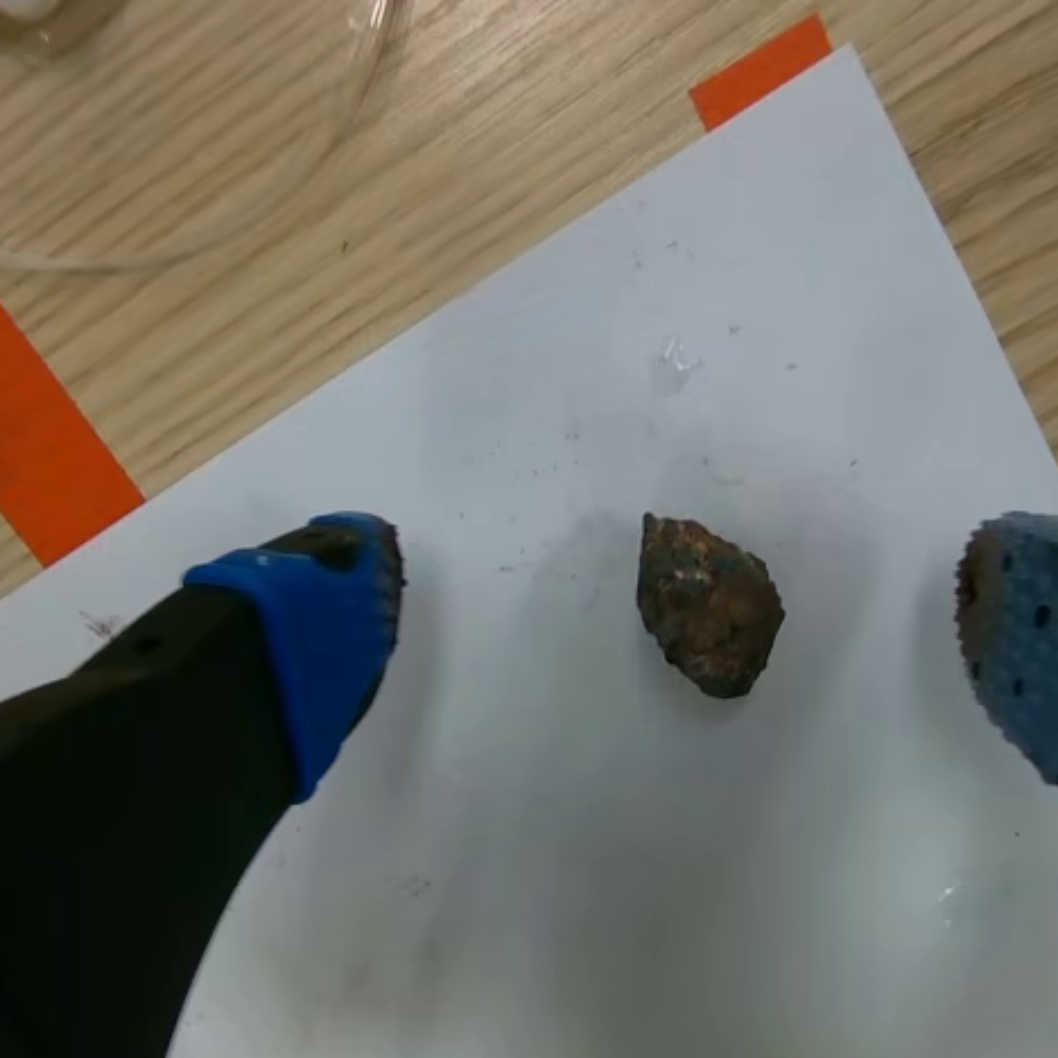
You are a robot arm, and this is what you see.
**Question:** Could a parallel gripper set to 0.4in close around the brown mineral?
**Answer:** no

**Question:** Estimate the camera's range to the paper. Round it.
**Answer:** Close to 5in.

